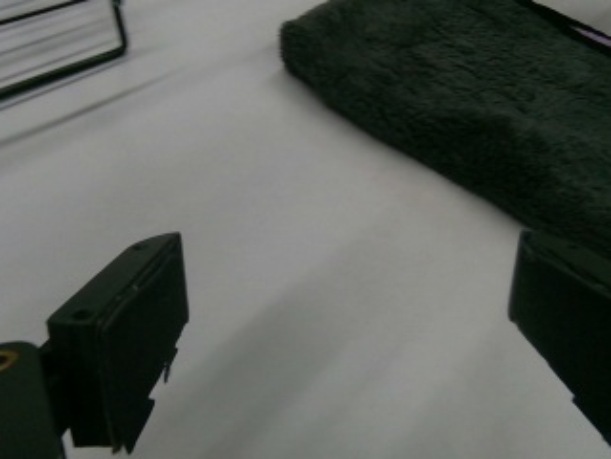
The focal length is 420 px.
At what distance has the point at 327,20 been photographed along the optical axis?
204 mm

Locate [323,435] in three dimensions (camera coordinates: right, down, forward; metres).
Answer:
(0.006, 0.064, 0.129)

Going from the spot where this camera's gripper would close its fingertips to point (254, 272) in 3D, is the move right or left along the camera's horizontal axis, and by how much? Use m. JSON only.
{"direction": "left", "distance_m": 0.028}

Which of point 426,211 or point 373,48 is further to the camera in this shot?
point 373,48

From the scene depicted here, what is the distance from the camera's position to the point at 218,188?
175 mm

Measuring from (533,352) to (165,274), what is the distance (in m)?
0.14

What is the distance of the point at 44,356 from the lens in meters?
0.06

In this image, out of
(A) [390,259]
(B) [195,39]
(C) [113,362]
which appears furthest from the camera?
(B) [195,39]

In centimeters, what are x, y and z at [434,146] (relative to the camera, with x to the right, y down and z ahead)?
(5.9, -3.8, 18.8)

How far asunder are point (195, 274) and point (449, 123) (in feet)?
0.41

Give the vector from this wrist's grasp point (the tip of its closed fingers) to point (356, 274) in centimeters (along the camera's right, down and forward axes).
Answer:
(1.0, 1.0, 4.7)

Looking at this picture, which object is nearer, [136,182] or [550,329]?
[550,329]

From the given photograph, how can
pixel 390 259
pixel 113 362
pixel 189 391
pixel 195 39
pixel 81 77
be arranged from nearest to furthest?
pixel 113 362 < pixel 189 391 < pixel 390 259 < pixel 81 77 < pixel 195 39

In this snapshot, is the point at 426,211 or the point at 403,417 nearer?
the point at 403,417

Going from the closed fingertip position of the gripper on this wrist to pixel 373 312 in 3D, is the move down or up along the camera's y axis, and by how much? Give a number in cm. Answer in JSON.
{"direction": "down", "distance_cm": 2.3}

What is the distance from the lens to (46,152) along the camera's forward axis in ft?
0.57

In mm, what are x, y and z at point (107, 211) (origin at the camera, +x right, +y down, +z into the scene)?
(-78, -7, 163)

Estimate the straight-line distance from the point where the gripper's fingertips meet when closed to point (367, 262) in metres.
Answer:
0.05

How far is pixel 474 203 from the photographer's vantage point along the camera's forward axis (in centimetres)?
18.5

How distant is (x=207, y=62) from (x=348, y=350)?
0.16m

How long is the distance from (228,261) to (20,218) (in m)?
0.08

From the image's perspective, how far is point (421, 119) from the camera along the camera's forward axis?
188 millimetres

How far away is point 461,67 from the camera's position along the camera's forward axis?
0.20m

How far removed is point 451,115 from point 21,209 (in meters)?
0.18

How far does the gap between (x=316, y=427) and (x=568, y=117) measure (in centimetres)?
17.9

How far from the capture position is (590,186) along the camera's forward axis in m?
0.17

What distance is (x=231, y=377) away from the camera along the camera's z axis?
13.6cm
